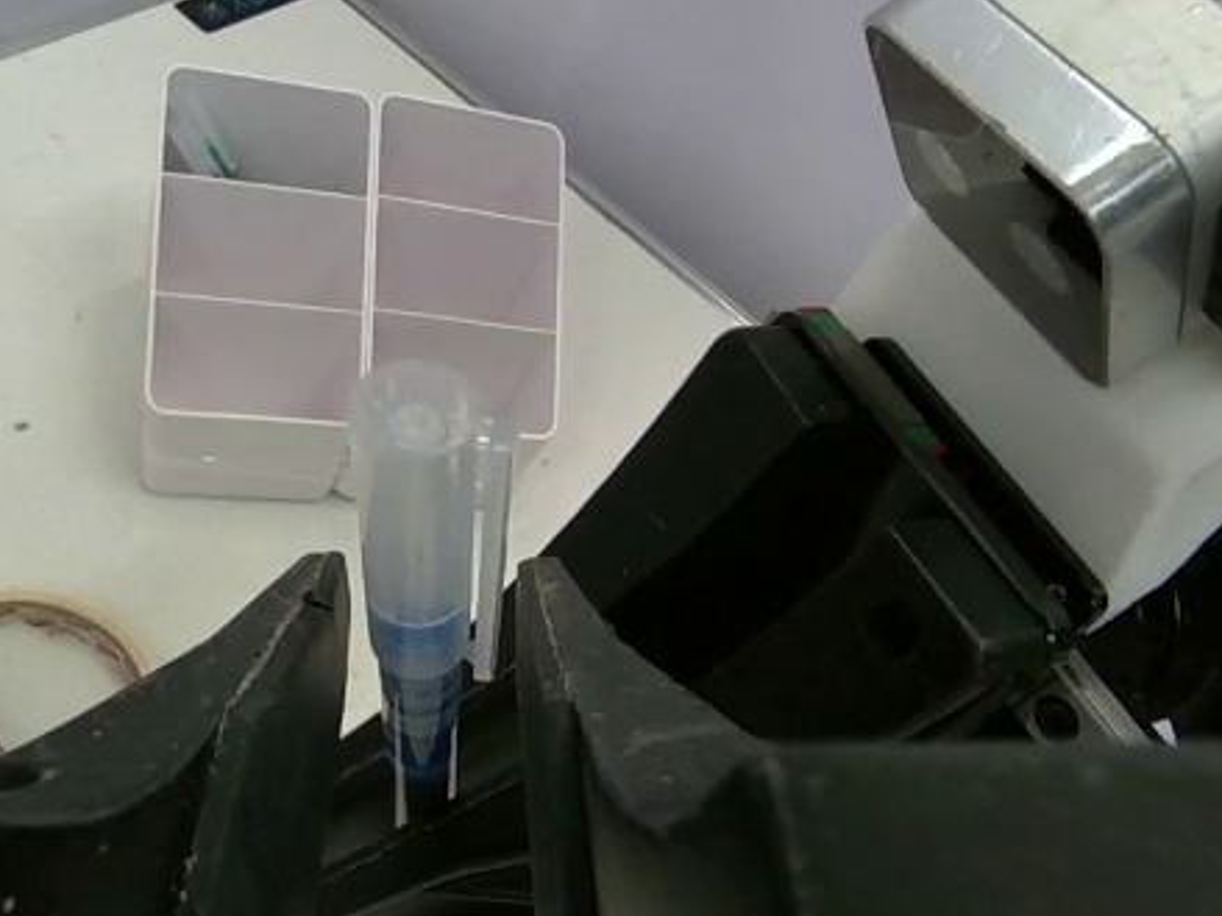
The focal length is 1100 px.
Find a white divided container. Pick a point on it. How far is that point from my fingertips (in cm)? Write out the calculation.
Where the fingertips would meet: pixel (429, 579), depth ≈ 14.9 cm
White divided container: pixel (257, 257), depth ≈ 52.0 cm
Forward = object depth - fingertip depth = 52.0 - 14.9 = 37.1 cm
Right of the fingertips ≈ -9.5 cm
Down from the fingertips ≈ -11.1 cm
Total distance = √(forward² + right² + down²) = √(37.1² + (-9.5)² + (-11.1)²) = 39.9 cm
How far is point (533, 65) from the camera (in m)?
0.771
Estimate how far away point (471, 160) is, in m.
0.541
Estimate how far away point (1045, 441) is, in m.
0.139
